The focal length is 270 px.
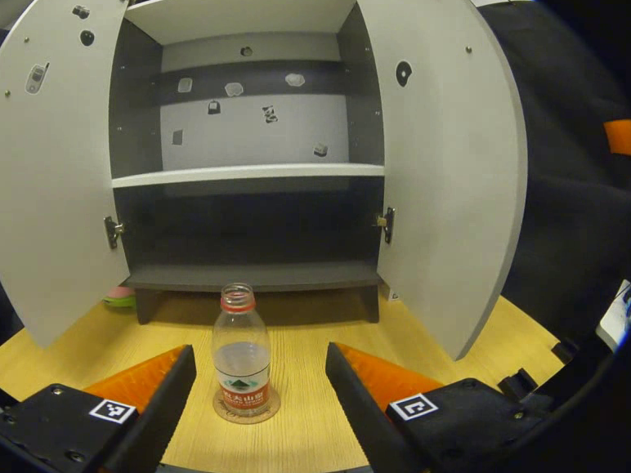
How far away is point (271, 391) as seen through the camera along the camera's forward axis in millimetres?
308

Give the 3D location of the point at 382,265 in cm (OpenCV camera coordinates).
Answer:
(11.4, 5.6, 42.6)

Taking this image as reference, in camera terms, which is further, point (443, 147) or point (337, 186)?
point (337, 186)

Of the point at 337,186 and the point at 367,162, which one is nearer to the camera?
the point at 367,162

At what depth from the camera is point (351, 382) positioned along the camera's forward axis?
0.108 metres

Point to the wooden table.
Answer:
(301, 432)

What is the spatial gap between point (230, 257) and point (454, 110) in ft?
1.444

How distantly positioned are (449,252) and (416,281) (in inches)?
3.17

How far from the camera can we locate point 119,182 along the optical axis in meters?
0.331

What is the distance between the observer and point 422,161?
291 mm

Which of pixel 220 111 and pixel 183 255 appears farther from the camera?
pixel 220 111

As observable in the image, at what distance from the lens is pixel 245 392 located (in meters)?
0.231

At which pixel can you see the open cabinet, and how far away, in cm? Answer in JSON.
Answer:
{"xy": [248, 171], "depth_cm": 36.6}

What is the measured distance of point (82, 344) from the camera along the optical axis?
29.7cm

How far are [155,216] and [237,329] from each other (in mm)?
426

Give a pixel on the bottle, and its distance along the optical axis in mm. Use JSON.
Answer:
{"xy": [242, 354], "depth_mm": 212}

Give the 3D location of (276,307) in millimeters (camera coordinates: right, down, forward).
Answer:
(-73, 164, 506)

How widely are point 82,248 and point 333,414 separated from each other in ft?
1.402

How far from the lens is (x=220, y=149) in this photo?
59.5 centimetres

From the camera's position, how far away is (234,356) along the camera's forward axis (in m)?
0.210
